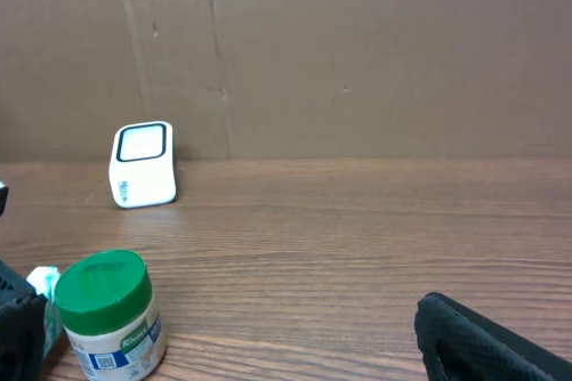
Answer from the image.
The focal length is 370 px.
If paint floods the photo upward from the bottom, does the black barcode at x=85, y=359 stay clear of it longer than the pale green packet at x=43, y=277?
no
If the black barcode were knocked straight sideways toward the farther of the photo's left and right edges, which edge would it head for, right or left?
right
